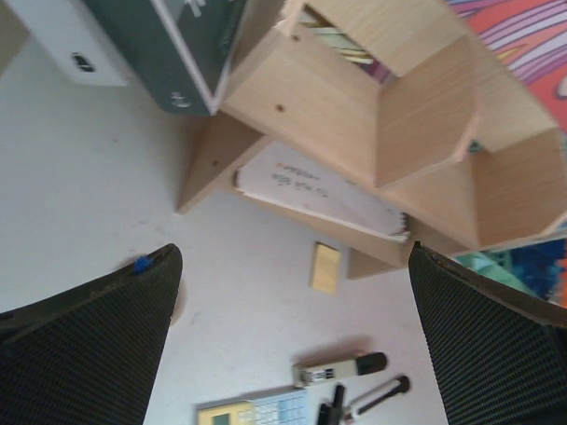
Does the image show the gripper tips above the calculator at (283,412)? yes
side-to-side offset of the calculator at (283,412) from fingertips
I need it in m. 0.019 meters to the left
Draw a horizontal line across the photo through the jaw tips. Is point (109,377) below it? yes
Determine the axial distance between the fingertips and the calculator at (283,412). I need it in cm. 1.9 centimeters
